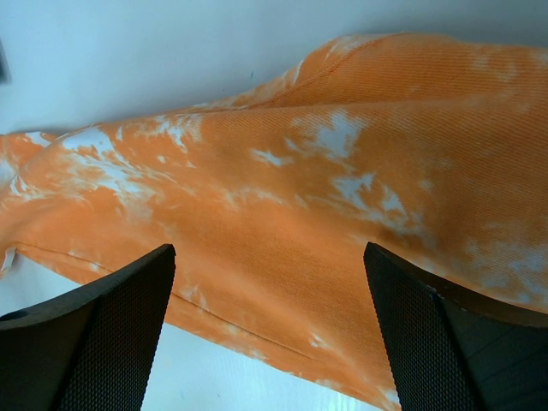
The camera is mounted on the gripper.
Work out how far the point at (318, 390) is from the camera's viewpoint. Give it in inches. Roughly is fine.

9 in or so.

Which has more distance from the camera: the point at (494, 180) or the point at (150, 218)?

Probably the point at (150, 218).

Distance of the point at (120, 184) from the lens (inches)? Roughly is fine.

Roughly 10 in.

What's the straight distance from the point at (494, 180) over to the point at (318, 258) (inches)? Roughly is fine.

I'd say 4 in.

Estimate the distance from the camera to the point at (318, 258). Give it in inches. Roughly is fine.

About 7 in.

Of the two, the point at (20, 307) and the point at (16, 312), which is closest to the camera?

Going with the point at (16, 312).

